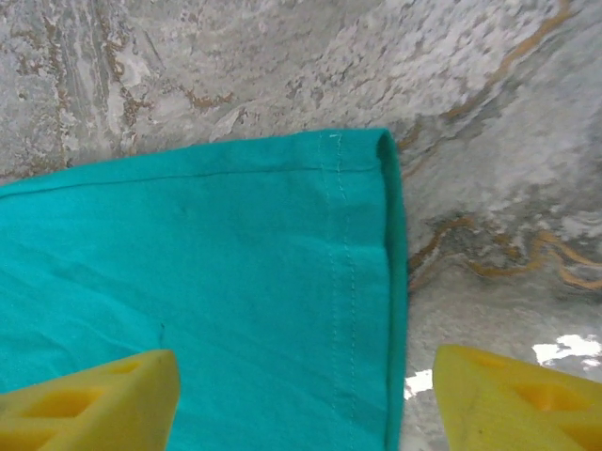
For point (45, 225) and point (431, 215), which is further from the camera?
point (45, 225)

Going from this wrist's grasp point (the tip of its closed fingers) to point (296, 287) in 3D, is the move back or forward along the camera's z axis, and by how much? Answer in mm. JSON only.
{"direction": "forward", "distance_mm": 27}

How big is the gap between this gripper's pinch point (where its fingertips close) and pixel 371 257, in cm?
3.6

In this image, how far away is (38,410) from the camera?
6.7cm

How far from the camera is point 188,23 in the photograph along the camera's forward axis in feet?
0.38

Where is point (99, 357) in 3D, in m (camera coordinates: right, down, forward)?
(-0.087, 0.057, 0.156)

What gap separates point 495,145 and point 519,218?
0.02 metres

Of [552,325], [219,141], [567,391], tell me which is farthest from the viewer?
[219,141]

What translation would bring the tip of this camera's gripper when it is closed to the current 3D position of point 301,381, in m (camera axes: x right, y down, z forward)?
(-0.001, 0.018, 0.034)

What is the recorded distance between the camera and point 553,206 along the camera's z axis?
9.3 cm

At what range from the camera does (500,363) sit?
3.07 inches

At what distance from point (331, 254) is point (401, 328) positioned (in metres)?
0.03

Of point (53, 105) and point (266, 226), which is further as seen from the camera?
point (53, 105)

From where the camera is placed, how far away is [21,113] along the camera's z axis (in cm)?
14.6

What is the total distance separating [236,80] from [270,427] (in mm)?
122

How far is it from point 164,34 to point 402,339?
0.404 feet

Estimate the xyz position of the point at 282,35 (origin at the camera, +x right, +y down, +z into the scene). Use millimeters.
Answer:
(-6, -56, 106)

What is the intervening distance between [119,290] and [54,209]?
42 millimetres

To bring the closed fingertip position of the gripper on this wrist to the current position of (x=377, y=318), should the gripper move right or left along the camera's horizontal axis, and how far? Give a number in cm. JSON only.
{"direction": "right", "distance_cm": 2.2}

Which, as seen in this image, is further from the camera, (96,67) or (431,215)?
(96,67)

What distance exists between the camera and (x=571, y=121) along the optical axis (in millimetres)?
88

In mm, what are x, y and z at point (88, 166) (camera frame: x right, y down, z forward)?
(-80, -22, 136)

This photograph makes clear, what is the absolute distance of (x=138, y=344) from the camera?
0.15m

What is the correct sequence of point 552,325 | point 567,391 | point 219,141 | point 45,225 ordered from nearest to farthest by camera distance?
point 567,391, point 552,325, point 219,141, point 45,225

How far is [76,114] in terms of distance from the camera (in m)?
0.14

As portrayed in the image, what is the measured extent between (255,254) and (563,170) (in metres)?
0.09

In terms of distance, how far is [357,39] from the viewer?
0.327ft
